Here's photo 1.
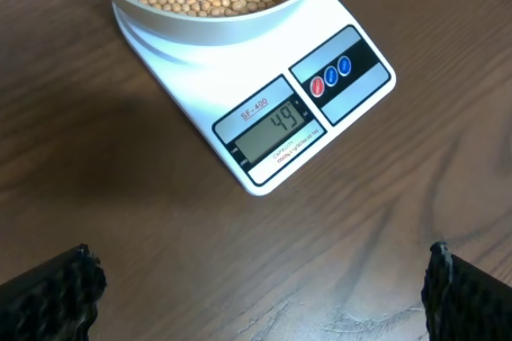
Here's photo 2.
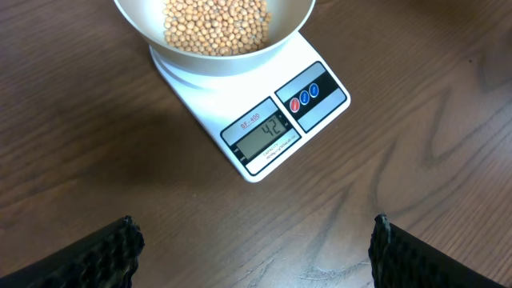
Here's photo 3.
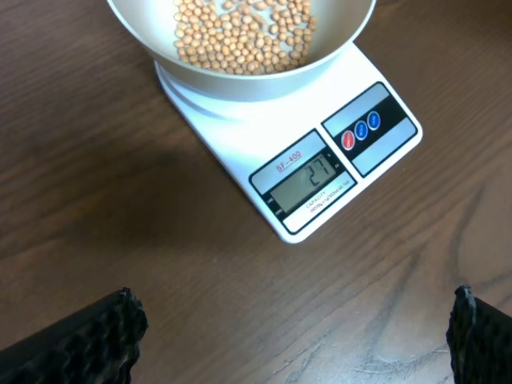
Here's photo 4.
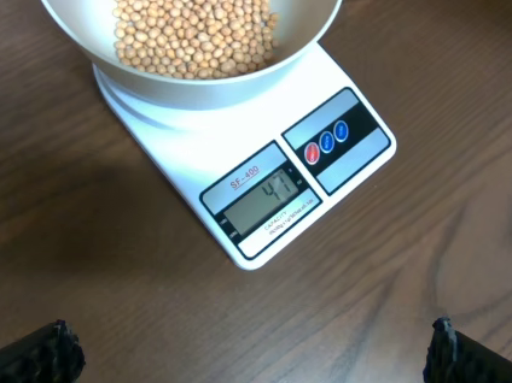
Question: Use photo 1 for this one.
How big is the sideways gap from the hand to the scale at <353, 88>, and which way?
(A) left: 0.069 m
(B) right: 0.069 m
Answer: (B)

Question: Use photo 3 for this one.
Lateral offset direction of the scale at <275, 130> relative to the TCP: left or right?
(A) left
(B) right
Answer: (A)

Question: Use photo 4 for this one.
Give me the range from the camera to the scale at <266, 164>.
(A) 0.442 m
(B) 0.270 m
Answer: (B)

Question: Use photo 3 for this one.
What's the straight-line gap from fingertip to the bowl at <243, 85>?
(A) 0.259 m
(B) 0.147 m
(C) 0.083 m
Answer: (B)

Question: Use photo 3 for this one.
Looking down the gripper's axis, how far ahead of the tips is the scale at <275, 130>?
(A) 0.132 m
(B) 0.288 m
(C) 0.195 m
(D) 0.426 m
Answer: (C)

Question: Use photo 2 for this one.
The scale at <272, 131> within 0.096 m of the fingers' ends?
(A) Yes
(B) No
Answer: (B)

